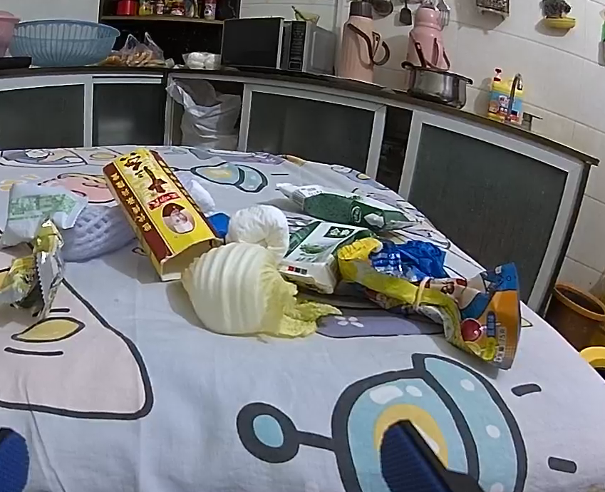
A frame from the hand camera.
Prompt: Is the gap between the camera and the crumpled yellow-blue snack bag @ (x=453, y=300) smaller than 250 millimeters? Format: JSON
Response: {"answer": false}

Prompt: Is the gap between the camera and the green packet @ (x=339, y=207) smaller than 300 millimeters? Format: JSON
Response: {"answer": false}

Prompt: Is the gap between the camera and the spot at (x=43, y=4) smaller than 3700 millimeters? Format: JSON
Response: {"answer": true}

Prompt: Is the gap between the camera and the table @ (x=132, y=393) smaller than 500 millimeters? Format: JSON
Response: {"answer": true}

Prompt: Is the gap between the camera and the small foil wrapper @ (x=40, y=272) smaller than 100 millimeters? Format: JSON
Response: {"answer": false}

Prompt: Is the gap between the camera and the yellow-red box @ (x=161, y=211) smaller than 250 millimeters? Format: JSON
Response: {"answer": false}

